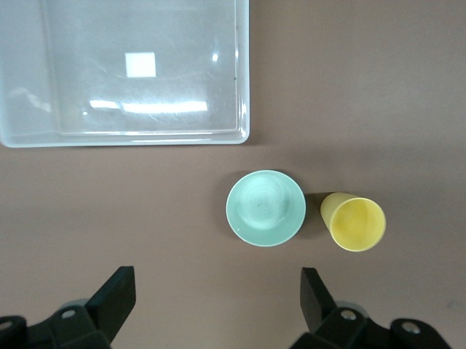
If you were aiming the camera, would you swing it left or right to put the cup dead centre?
A: right
B: left
Answer: A: right
If the cup were nudged toward the picture's centre line, which way would it travel, right or left?
A: right
B: left
Answer: B: left
